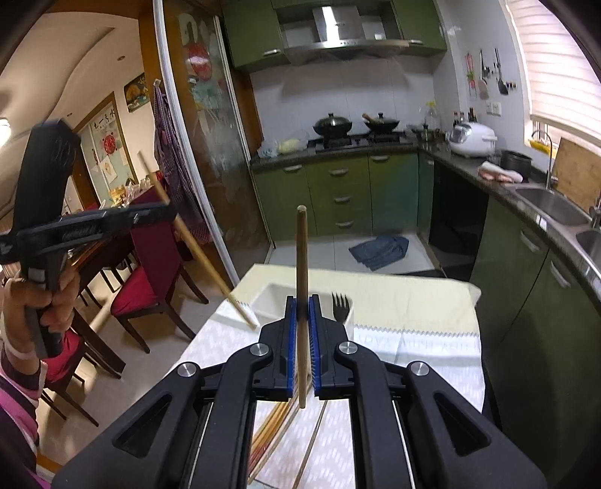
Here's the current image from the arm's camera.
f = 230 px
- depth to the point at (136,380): 109.9 centimetres
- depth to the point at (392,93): 166.2 centimetres
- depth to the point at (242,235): 150.5 centimetres
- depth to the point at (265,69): 162.5 centimetres
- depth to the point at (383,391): 5.4 centimetres
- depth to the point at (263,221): 195.0 centimetres
